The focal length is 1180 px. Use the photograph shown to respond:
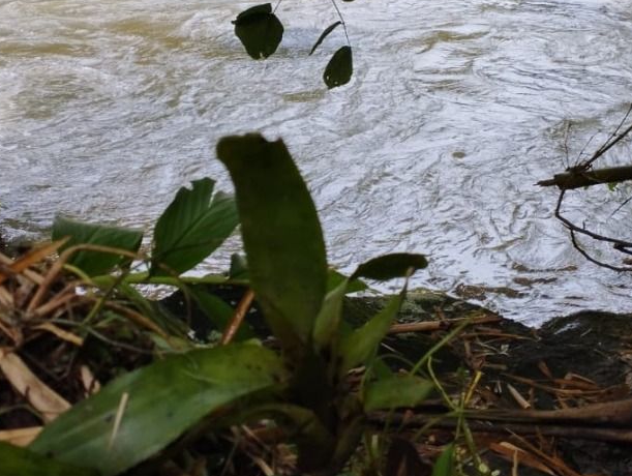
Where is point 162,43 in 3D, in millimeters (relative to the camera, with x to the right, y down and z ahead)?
(-981, -1242, 7442)

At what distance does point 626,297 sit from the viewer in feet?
13.8

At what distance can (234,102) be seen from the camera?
6385mm

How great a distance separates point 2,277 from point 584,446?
884 millimetres

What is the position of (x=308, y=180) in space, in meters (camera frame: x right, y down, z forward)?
(-0.03, -0.26, 5.37)

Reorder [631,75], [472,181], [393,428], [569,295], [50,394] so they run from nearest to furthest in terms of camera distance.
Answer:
[50,394]
[393,428]
[569,295]
[472,181]
[631,75]

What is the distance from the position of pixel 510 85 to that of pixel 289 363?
574 centimetres

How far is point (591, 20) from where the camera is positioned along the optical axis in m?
7.45

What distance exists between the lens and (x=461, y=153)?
5.63 metres

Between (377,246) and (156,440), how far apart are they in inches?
152

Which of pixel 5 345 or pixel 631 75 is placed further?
pixel 631 75

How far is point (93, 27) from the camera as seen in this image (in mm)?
7858

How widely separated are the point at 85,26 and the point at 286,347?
287 inches

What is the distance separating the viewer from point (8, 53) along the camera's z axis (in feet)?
24.3

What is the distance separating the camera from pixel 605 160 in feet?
17.9

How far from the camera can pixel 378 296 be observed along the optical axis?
2.67 metres

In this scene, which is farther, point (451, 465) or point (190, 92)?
point (190, 92)

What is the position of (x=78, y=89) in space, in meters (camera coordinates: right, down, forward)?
(-1.38, -0.86, 6.76)

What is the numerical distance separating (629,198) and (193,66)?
307cm

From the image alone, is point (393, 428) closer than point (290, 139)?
Yes

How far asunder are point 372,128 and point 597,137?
3.63ft

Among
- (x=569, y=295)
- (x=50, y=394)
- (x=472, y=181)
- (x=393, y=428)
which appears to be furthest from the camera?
(x=472, y=181)

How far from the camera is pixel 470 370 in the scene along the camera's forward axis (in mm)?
1755
